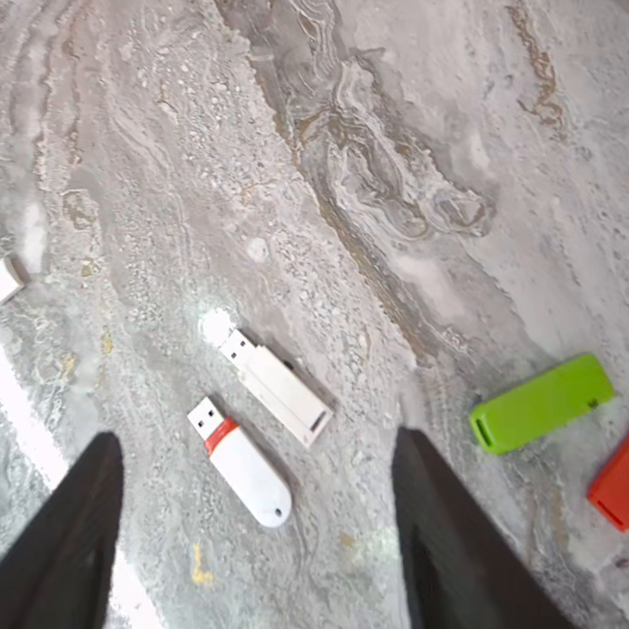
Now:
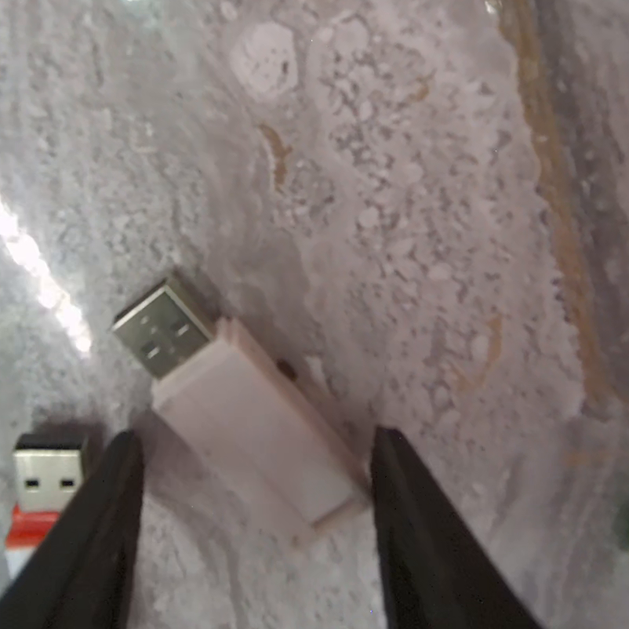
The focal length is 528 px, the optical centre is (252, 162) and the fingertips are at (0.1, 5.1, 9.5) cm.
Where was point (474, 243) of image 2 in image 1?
[344, 297]
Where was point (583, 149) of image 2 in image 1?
[370, 254]
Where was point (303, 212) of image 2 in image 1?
[280, 297]
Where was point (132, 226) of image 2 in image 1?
[223, 315]
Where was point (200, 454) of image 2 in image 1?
[261, 399]
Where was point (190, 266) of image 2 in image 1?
[245, 326]
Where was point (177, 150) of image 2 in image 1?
[235, 284]
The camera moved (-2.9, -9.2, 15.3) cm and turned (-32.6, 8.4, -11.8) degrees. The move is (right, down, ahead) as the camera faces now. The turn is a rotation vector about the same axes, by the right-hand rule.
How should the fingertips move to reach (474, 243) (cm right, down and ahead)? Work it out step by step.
Match in image 1: (344, 297)
Lens distortion: small, but non-square pixels can throw off triangulation
Estimated depth: about 8.9 cm
Right of the camera = (x - centre x) * depth / focal length = (474 - 252) * 8.9 / 528 = 3.7 cm
Down from the camera = (y - centre y) * depth / focal length = (243 - 162) * 8.9 / 528 = 1.4 cm
Offset = (right, down, depth) - fingertips = (3.7, 1.4, 8.9) - (0.1, 5.1, 9.5) = (3.6, -3.7, -0.6) cm
Is that point where the fingertips would close? no
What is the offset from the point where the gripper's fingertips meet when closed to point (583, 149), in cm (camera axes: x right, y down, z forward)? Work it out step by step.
Match in image 1: (370, 254)
Lens distortion: small
Corrected for the turn = (370, 254) rotated by (32.6, -8.4, 11.8) degrees = (304, -40)
Disparity in x = 304 - 583 = -279 px
Pixels from centre = 304 - 252 = 52 px
Depth = (focal length * move right - pixels from centre * move ahead) / disparity = (528 * (-2.9) - 52 * 15.3) / (-279) = (-1531.2 - 795.6) / (-279) = -2326.8 / (-279) = 8.3 cm
Right of the camera = (x - centre x) * depth / focal length = (583 - 252) * 8.3 / 528 = 5.2 cm
Down from the camera = (y - centre y) * depth / focal length = (149 - 162) * 8.3 / 528 = -0.2 cm
Offset = (right, down, depth) - fingertips = (5.2, -0.2, 8.3) - (0.1, 5.1, 9.5) = (5.1, -5.3, -1.2) cm
Is that point where the fingertips would close? no
